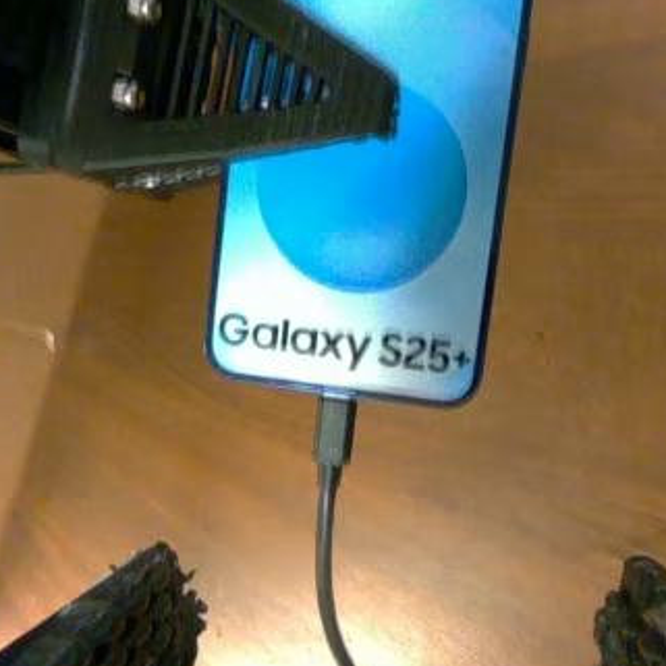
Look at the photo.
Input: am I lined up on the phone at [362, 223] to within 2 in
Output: Yes.
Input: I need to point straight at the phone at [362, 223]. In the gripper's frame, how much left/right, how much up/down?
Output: Left: 0.5 in, up: 1.0 in.
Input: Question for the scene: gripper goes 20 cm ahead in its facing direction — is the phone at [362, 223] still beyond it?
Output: No.
